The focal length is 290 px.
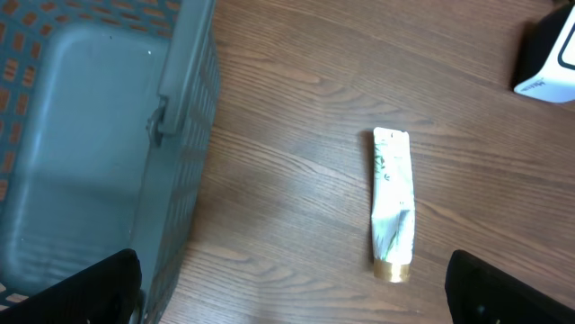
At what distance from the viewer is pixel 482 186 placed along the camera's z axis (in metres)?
0.451

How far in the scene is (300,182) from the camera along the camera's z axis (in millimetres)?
432

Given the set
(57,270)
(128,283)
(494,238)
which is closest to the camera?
(128,283)

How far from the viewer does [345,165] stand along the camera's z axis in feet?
1.436

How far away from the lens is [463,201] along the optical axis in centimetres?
44.8

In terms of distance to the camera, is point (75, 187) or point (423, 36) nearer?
point (75, 187)

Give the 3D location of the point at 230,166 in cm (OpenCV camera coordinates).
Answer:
(-8.5, 0.5, 42.6)

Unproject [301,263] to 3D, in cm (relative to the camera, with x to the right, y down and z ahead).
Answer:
(1.9, 14.7, 42.9)

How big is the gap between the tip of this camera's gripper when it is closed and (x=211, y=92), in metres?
0.277

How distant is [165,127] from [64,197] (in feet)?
1.175

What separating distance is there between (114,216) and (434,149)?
477mm

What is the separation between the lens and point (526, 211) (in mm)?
455

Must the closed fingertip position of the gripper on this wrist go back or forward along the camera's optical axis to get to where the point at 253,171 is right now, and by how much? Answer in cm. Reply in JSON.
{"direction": "forward", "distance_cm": 33.3}

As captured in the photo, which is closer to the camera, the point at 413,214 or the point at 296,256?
the point at 413,214

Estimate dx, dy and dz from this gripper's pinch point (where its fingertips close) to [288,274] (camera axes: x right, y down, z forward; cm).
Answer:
(0.1, 13.1, 33.2)

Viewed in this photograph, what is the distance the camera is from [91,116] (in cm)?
40.2

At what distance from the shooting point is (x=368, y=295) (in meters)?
0.434

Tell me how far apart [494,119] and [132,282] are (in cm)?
53.3

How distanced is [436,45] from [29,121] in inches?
23.39

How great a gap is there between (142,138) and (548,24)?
23.75 inches

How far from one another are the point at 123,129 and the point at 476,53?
0.545 metres

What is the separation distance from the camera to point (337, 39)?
0.443m

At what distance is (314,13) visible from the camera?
44.2cm

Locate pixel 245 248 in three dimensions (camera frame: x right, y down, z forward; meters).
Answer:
(-0.063, 0.125, 0.425)

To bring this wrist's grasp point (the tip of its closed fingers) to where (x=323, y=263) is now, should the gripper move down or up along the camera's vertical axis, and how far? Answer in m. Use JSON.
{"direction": "down", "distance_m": 0.115}

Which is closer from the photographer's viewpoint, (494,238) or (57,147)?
(57,147)

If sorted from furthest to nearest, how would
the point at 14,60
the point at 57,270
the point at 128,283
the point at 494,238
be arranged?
the point at 494,238 → the point at 57,270 → the point at 14,60 → the point at 128,283
